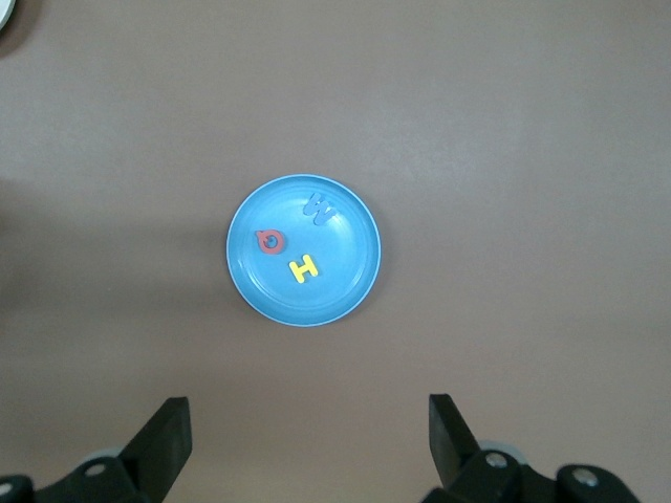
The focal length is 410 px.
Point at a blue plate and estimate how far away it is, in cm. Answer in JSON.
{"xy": [304, 250], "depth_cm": 53.9}
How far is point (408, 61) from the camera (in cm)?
50.9
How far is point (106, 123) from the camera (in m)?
0.520
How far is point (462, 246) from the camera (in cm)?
54.4
